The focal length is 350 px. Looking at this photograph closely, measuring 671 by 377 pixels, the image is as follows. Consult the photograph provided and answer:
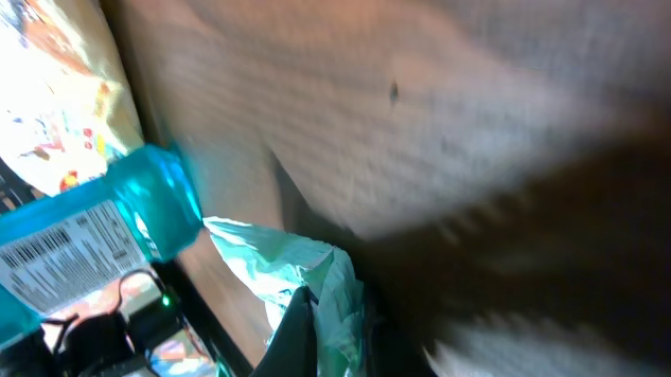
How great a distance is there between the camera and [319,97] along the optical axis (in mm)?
74

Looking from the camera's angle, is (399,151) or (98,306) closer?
(399,151)

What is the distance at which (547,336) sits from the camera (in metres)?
0.06

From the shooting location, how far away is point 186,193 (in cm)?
20.6

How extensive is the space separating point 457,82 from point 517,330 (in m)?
0.05

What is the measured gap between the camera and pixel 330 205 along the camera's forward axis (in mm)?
91

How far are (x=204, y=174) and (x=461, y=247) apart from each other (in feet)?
0.45

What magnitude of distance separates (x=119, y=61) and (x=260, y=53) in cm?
13.0

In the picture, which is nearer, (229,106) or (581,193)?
(581,193)

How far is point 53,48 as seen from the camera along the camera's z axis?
14.7 cm

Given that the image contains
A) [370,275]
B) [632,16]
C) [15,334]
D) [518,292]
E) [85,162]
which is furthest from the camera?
[85,162]

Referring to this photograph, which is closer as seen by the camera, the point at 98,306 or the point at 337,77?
the point at 337,77

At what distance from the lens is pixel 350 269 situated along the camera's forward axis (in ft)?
0.30

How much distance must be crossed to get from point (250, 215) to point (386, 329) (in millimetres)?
89

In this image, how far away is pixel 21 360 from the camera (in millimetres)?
357

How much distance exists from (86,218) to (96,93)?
2.55 inches

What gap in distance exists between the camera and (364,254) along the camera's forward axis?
0.295 feet

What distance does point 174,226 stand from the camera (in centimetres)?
21.3

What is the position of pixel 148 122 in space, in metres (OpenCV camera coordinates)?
(-0.113, -0.040, 0.206)

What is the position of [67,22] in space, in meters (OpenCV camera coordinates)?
(-0.109, -0.068, 0.138)

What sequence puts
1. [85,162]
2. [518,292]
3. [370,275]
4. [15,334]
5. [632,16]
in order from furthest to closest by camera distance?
[85,162], [15,334], [370,275], [518,292], [632,16]

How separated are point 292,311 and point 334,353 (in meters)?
0.01

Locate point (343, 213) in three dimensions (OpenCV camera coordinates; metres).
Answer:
(0.002, 0.006, 0.088)
